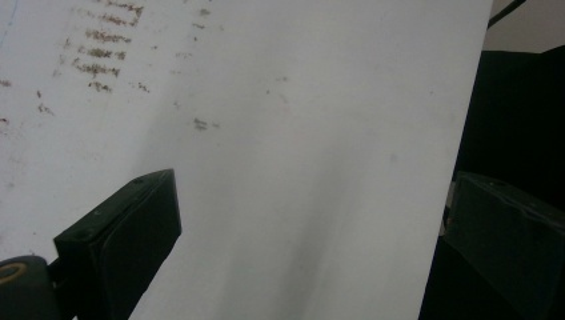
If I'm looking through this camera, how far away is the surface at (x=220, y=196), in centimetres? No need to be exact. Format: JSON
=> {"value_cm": 18}
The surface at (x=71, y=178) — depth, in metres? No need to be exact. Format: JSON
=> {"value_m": 0.18}
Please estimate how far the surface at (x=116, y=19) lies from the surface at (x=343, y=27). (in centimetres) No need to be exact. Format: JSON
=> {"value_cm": 15}
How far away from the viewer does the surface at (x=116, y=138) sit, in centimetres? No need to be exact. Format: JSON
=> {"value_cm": 18}
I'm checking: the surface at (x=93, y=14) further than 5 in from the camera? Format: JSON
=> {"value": true}
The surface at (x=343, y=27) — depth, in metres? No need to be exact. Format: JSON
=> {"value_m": 0.19}
